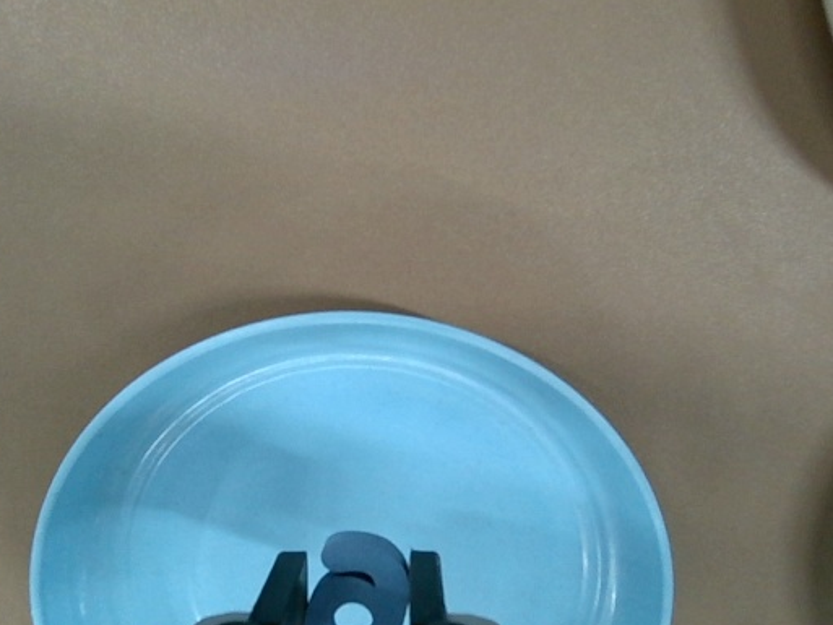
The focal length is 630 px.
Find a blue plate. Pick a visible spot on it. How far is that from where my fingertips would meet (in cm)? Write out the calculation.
Where the fingertips would meet: pixel (356, 606), depth ≈ 16.4 cm
Blue plate: pixel (296, 431), depth ≈ 19.8 cm
Forward = object depth − fingertip depth = 19.8 − 16.4 = 3.4 cm
Right of the fingertips ≈ -2.1 cm
Down from the fingertips ≈ -4.3 cm
Total distance = √(forward² + right² + down²) = √(3.4² + (-2.1)² + (-4.3)²) = 5.9 cm
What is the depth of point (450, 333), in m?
0.167
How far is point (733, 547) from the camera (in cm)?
21.9
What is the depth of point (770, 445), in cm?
20.8
